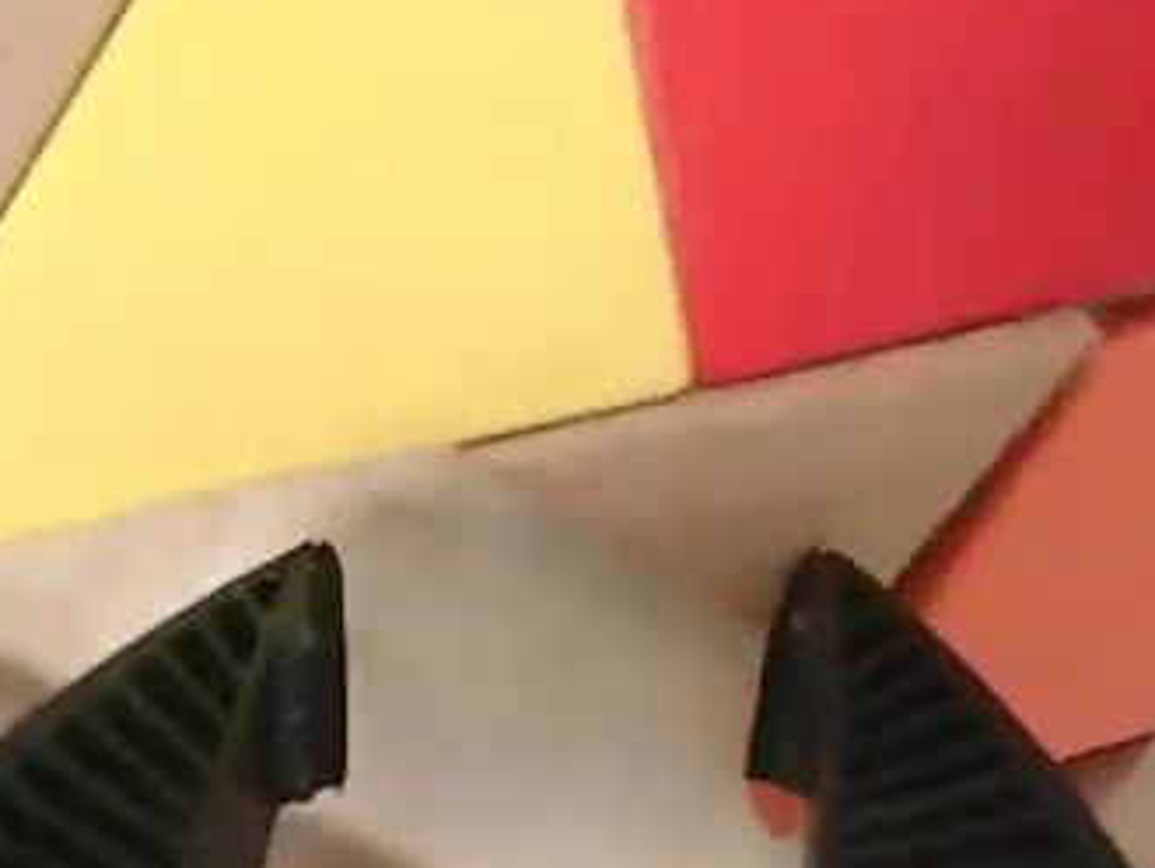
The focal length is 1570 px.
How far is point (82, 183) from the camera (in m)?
0.114
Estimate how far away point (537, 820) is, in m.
0.136
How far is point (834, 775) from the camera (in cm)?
10.0
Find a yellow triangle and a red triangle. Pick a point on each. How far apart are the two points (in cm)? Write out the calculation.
Yellow triangle: pixel (337, 211), depth ≈ 11.6 cm
Red triangle: pixel (974, 78), depth ≈ 11.8 cm
Offset in the image plane ≈ 4.8 cm
Depth offset = 11.8 − 11.6 = 0.2 cm
Straight-line distance = √(offset in the image plane² + depth offset²) = √(4.8² + 0.2²) = 4.8 cm
